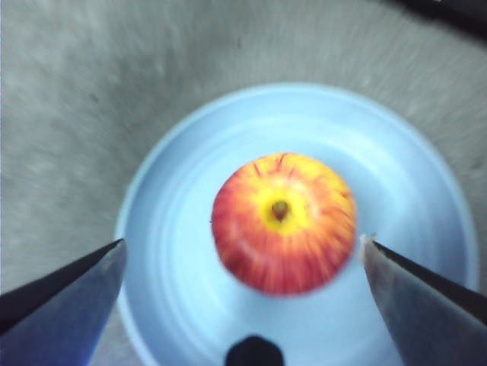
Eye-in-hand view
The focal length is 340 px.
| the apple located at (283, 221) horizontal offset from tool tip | right by 1.3 centimeters |
